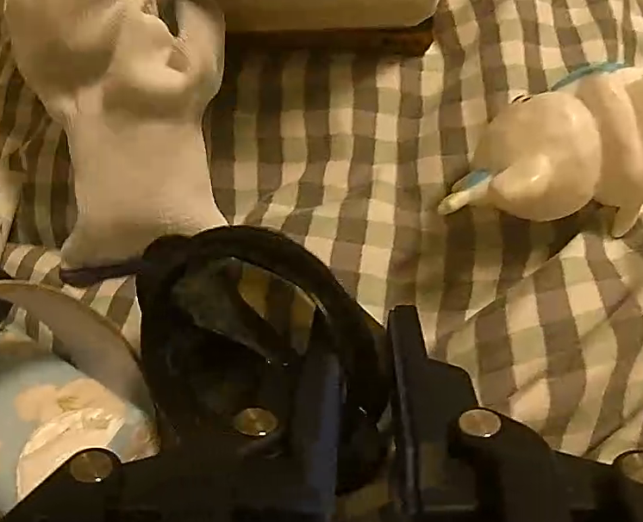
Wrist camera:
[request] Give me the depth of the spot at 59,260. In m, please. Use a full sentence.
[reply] The spot at 59,260 is at a depth of 0.19 m.
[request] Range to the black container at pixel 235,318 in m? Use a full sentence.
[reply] In camera coordinates, the black container at pixel 235,318 has a depth of 0.13 m.
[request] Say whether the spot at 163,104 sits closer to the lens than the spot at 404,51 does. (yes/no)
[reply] yes
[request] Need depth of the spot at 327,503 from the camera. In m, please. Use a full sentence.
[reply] The estimated depth of the spot at 327,503 from the camera is 0.07 m.
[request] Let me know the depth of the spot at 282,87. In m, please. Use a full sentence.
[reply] Looking through the camera, the spot at 282,87 is about 0.20 m away.
